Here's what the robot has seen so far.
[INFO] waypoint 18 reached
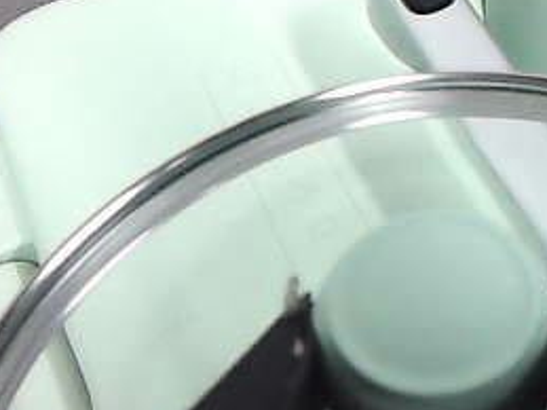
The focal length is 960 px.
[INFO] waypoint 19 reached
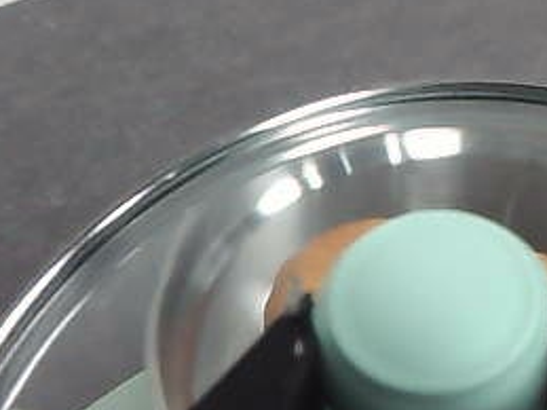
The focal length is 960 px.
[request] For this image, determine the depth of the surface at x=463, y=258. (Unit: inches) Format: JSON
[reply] {"estimate_in": 4.6}
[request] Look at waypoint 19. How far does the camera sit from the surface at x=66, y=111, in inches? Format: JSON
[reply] {"estimate_in": 20.6}
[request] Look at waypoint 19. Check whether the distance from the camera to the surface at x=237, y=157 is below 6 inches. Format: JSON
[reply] {"estimate": false}
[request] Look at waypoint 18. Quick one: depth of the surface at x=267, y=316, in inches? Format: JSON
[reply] {"estimate_in": 11.8}
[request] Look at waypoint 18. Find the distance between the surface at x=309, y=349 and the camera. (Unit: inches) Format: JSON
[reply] {"estimate_in": 4.2}
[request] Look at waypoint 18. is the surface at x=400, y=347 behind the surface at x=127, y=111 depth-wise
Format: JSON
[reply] {"estimate": false}
